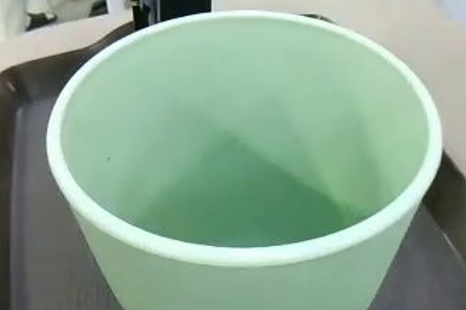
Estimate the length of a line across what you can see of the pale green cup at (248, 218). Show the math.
Actual size ≈ 8.4 cm
Edges: (52, 114), (377, 287)
Size in pixels = √((377 - 52)² + (287 - 114)²) = 368 px
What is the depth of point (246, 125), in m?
0.156
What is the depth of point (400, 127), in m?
0.117
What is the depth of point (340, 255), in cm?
8.7
